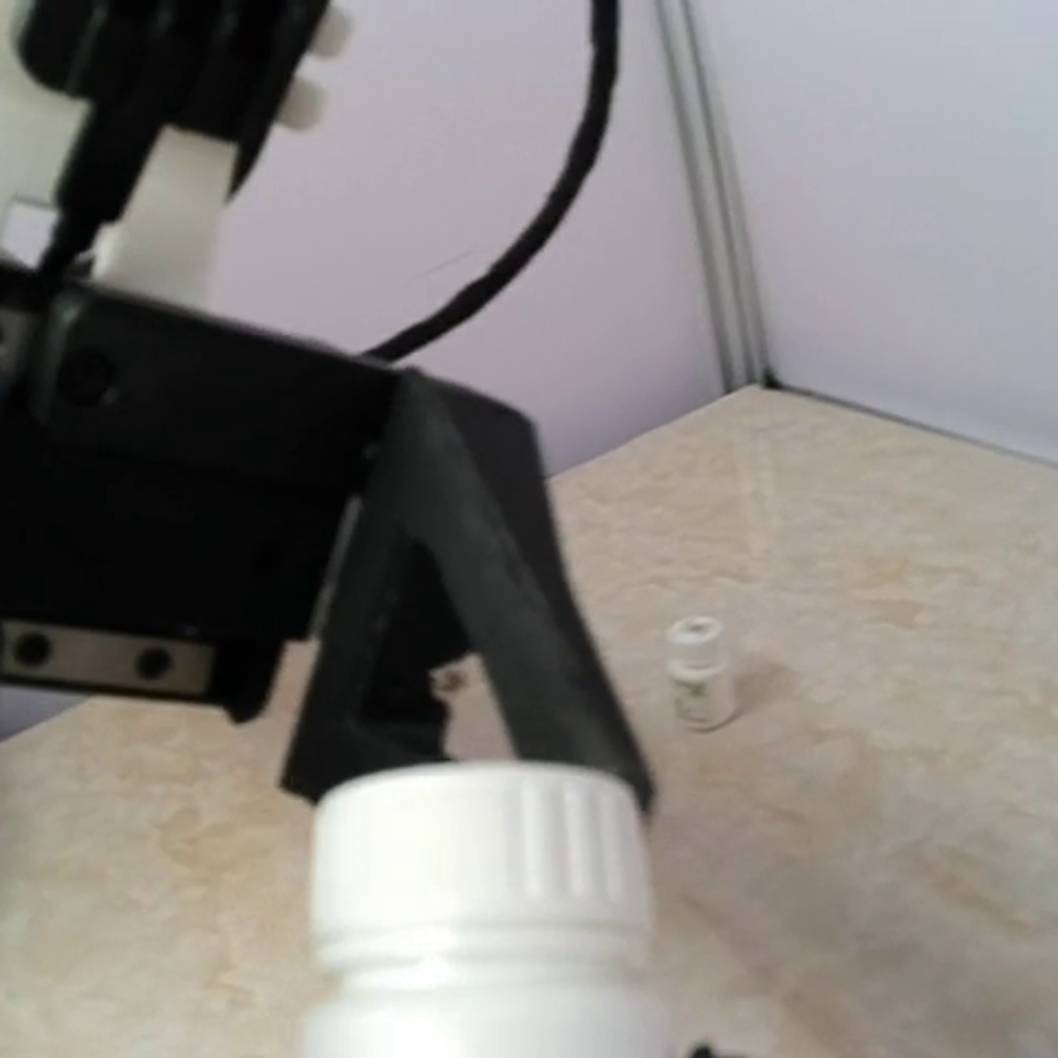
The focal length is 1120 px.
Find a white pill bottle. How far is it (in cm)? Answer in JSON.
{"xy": [481, 891], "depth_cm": 8.2}
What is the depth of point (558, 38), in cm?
82.6
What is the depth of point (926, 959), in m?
0.39
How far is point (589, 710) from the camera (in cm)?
11.6
